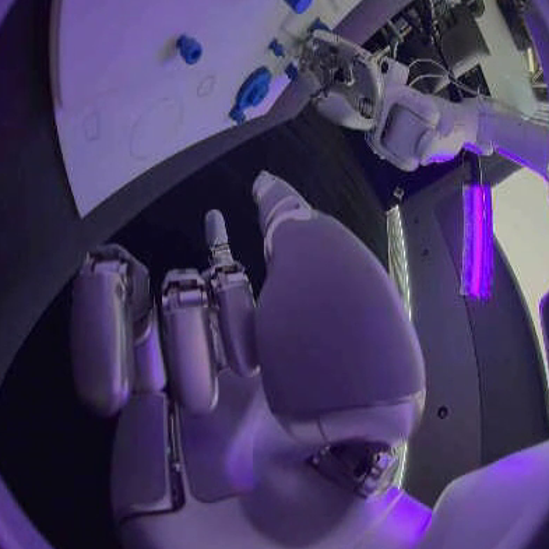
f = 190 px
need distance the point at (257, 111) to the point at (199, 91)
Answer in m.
0.205 m
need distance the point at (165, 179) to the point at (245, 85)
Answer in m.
0.168 m
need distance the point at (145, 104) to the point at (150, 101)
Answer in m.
0.004 m
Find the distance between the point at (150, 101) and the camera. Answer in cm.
10.4 cm
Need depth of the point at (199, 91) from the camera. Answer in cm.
14.5 cm
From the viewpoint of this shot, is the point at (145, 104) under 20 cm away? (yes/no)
Yes
